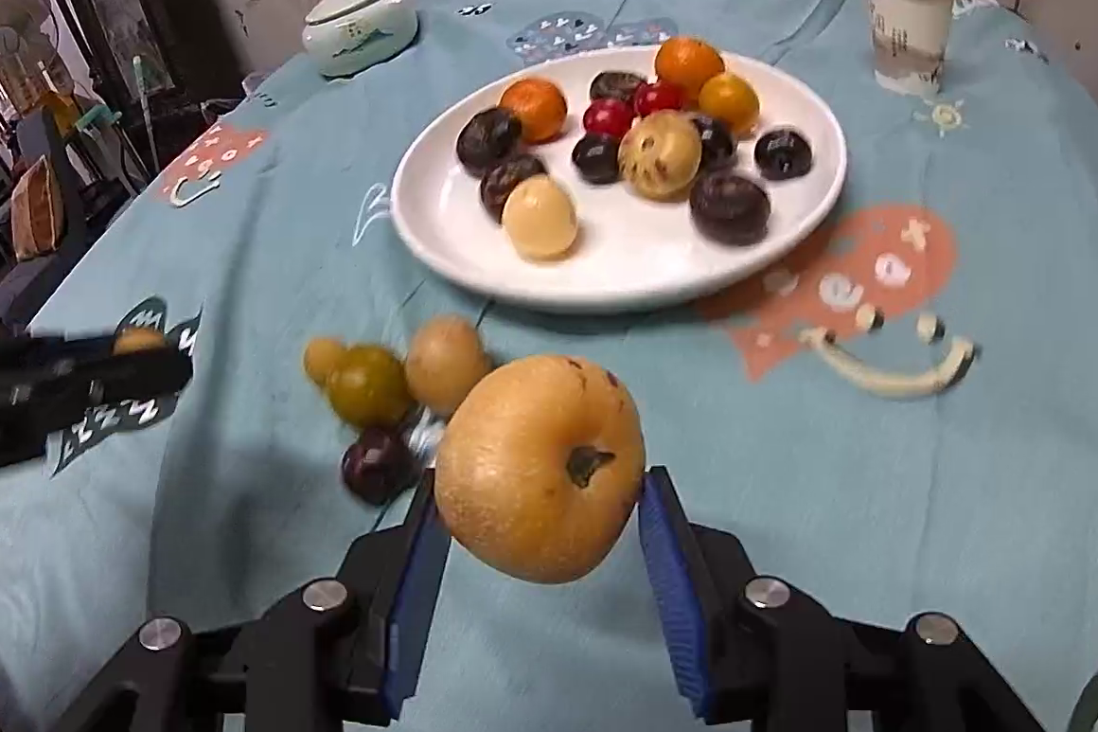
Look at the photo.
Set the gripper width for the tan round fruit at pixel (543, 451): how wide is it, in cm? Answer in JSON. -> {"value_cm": 3.8}
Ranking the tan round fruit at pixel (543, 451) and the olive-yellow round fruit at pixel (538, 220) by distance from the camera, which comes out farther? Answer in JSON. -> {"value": "olive-yellow round fruit"}
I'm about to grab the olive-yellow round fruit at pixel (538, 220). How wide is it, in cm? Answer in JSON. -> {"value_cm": 3.5}
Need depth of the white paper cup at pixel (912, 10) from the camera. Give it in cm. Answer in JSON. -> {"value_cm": 29.1}
